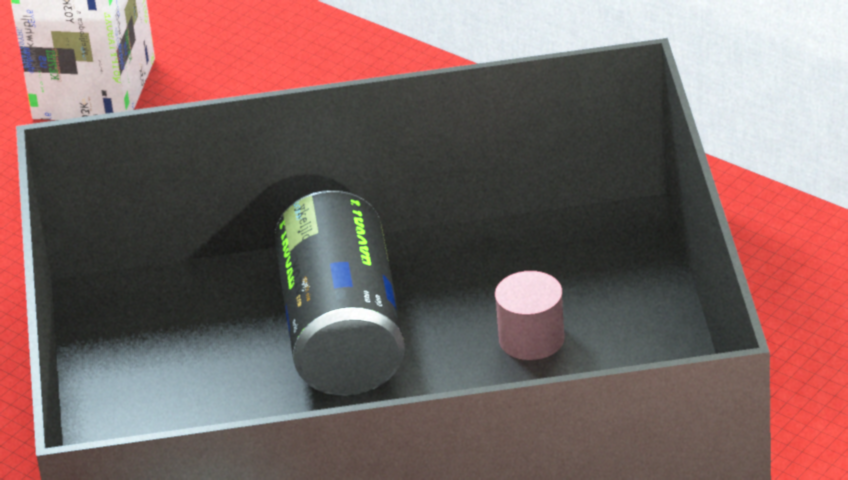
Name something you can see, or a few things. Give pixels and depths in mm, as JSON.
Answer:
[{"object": "can", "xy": [338, 293], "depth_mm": 2001}]

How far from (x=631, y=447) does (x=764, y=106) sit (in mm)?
813

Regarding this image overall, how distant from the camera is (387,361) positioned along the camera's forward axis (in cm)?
201.2

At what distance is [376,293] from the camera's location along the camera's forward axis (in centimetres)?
200.9

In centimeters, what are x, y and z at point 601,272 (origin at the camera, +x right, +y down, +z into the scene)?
(10.9, 2.0, 210.2)

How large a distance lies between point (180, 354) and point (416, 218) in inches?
7.12

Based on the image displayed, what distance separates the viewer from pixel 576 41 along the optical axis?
275.0 centimetres

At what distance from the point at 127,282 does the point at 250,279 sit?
77 mm

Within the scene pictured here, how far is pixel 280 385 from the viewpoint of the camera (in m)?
2.04

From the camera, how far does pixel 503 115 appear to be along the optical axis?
82.80 inches

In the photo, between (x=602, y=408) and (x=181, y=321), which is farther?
(x=181, y=321)

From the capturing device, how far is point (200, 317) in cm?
209.6

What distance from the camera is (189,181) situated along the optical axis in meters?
2.10

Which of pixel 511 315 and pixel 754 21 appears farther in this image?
pixel 754 21

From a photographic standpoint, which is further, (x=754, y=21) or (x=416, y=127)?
(x=754, y=21)

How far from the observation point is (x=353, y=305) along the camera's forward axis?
78.42 inches

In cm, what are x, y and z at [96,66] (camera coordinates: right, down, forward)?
(-21.4, -11.3, 223.4)

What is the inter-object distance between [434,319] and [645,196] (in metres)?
0.17
